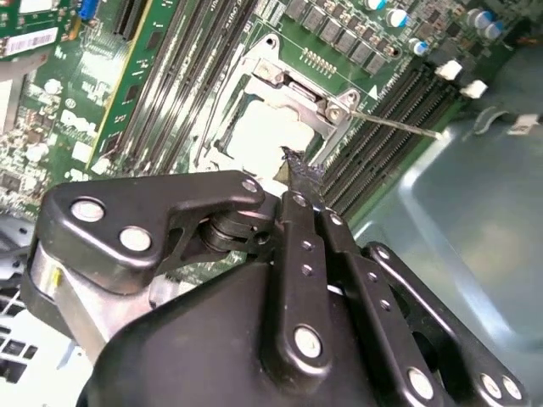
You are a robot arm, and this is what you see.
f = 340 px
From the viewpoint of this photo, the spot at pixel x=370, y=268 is 3.8 inches away.
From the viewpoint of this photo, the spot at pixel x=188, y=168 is 8.6 inches away.
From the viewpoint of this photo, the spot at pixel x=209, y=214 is 4.2 inches away.
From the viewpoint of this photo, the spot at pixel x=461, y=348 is 3.4 inches away.
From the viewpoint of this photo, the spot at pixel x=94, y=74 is 7.3 inches away.
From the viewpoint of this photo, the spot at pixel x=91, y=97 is 7.6 inches away.
